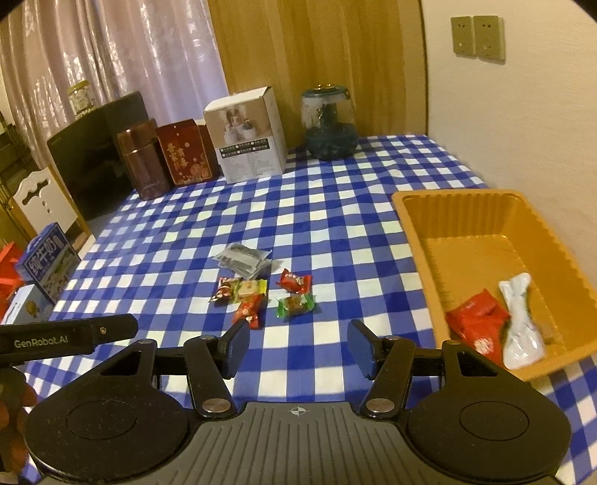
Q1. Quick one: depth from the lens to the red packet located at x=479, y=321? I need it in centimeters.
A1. Approx. 23.0 centimeters.

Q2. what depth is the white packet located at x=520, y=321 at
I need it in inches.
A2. Approx. 8.6 inches.

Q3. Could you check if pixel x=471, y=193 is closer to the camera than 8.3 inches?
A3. No.

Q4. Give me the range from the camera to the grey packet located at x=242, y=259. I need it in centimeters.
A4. Approx. 37.9 centimeters.

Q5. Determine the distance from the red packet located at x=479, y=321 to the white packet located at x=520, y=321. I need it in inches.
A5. Approx. 2.2 inches.

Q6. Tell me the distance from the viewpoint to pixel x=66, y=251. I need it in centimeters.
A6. Approx. 78.5 centimeters.

